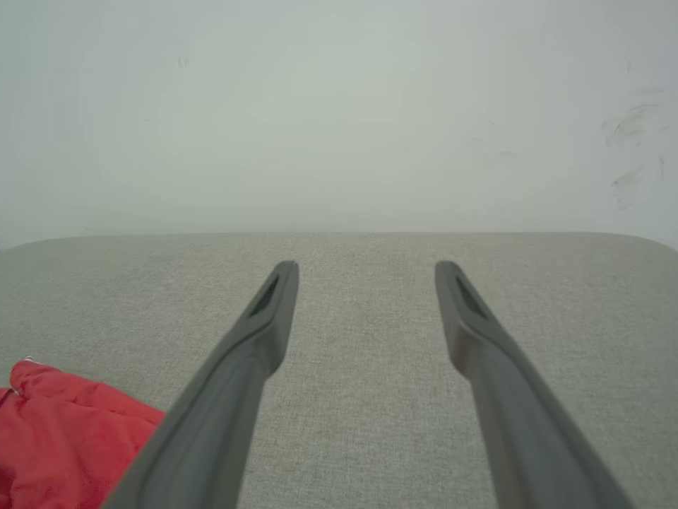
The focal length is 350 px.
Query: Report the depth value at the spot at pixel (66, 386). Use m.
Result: That's 0.282 metres.
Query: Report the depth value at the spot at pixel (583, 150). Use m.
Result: That's 0.539 metres.
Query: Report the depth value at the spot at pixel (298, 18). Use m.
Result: That's 0.533 metres.
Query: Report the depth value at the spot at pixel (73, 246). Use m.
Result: That's 0.597 metres.
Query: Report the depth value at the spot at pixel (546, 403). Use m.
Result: That's 0.061 metres.
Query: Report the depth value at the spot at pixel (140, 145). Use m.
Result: That's 0.697 metres.
